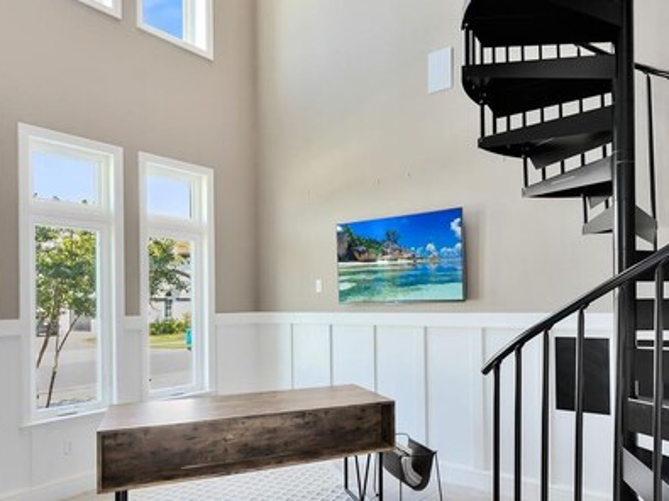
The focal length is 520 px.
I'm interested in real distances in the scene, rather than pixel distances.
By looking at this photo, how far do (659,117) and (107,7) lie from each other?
13.3ft

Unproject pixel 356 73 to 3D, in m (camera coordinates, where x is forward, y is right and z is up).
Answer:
(4.57, 0.21, 1.49)

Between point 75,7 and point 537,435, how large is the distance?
14.8 ft

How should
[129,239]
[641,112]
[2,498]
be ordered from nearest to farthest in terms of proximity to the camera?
[641,112] → [2,498] → [129,239]

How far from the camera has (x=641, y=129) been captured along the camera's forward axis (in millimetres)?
2920

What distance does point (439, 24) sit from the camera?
3977 mm

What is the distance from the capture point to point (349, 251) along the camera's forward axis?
4440 millimetres

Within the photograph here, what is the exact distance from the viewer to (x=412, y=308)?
3989mm

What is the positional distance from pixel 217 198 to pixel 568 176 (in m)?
3.51

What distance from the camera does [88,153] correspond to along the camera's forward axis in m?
4.28

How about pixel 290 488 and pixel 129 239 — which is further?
pixel 129 239

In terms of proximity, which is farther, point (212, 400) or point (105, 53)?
point (105, 53)

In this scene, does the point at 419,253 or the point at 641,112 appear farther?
the point at 419,253

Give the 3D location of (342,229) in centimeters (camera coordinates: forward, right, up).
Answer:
(453, 9, 17)

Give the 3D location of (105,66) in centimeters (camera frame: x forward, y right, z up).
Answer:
(439, -172, 139)

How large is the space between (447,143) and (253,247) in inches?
92.4

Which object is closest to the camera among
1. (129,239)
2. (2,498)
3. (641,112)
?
(641,112)

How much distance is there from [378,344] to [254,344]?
1511mm

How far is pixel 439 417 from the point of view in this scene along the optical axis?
12.3 ft

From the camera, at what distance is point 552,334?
3213mm

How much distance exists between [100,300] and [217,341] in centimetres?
110

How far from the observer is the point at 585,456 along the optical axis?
303 cm

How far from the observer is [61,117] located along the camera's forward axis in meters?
4.08
